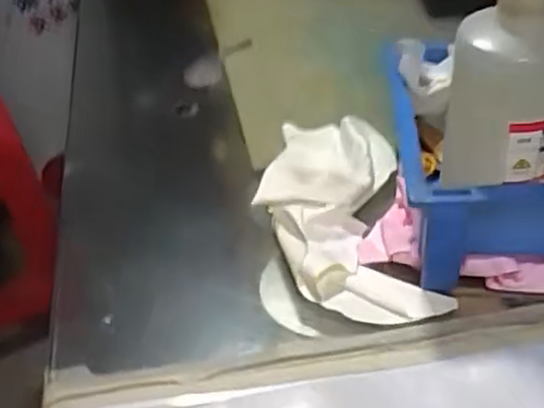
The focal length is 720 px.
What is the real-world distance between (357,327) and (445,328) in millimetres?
55

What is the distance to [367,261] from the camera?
0.516 m

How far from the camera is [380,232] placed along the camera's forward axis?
54.1 centimetres

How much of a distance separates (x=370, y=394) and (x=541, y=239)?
5.93 inches

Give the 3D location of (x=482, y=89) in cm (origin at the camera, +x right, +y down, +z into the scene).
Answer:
(14.9, -8.1, 51.4)

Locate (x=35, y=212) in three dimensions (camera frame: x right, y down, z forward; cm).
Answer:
(-43.0, 1.6, 129.4)

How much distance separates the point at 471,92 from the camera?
1.711ft

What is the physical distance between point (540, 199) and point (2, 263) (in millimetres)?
1306

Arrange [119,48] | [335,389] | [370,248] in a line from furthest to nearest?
1. [119,48]
2. [370,248]
3. [335,389]

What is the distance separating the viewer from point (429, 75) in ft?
1.901

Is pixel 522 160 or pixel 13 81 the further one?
pixel 13 81

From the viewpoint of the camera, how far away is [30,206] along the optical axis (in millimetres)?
1298

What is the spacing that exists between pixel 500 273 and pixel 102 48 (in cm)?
128.3

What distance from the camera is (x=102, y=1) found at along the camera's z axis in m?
1.509

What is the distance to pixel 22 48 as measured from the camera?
1.624 metres

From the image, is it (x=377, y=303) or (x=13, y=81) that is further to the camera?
(x=13, y=81)

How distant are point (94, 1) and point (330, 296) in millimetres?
1211

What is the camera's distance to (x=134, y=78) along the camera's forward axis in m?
1.600

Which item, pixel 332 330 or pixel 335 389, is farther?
pixel 332 330

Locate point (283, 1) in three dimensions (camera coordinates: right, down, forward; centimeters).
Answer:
(1.6, -27.0, 96.0)

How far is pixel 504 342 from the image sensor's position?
454mm

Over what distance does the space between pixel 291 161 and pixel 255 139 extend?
8.41 inches

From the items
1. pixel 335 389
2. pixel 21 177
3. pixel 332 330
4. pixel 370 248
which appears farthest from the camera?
pixel 21 177
